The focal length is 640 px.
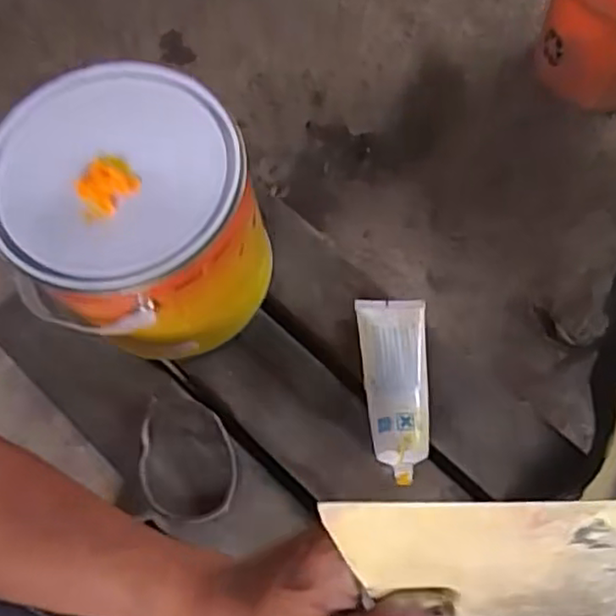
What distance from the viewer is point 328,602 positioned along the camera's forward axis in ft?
0.995

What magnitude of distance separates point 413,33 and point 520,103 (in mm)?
303

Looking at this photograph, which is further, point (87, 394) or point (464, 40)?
point (464, 40)

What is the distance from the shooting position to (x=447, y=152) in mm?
1302

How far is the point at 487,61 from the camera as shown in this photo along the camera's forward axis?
1.499 m

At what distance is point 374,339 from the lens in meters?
0.508

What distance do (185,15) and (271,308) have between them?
1.224m

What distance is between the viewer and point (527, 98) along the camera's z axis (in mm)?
1385

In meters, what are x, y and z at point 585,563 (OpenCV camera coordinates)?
(0.118, 0.107, 0.272)

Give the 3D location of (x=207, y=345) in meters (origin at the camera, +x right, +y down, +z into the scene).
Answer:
(-0.076, 0.027, 0.502)

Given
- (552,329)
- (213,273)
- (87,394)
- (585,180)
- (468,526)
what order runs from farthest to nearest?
(585,180) → (552,329) → (87,394) → (213,273) → (468,526)

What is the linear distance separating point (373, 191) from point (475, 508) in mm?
1063

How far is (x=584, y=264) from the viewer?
3.981 feet

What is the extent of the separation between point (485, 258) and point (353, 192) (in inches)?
11.63

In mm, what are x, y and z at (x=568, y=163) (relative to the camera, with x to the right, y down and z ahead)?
(557, -308, 1297)

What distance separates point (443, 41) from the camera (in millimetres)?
1424

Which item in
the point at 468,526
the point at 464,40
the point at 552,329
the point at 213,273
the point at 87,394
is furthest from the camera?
the point at 464,40

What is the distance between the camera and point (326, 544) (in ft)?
0.990

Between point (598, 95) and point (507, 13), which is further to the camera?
point (507, 13)

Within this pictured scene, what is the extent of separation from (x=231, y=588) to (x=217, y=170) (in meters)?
0.231

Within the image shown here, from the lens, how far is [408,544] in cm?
28.4

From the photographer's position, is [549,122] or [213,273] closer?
[213,273]

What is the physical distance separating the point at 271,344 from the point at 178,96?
0.685 ft
